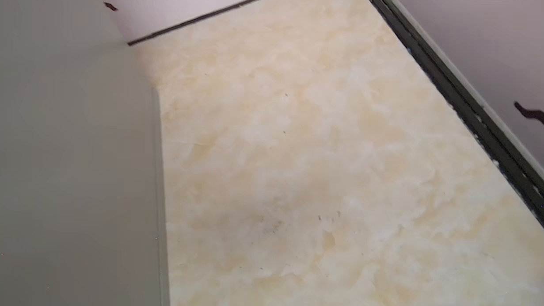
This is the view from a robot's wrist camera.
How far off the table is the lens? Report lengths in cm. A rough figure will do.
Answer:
The camera is at 35cm.
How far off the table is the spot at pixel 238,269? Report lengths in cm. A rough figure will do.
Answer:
It's 0cm up.
